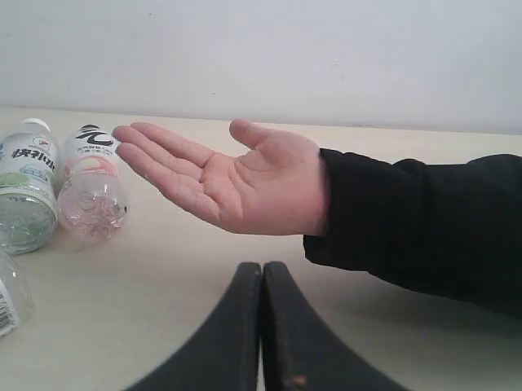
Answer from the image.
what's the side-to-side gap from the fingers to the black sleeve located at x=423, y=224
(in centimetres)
Estimate: 10.3 centimetres right.
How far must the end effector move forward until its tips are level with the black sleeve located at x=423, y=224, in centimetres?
12.7 centimetres forward.
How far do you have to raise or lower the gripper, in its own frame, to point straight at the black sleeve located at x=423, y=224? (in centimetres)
Move the gripper 4.2 centimetres down.
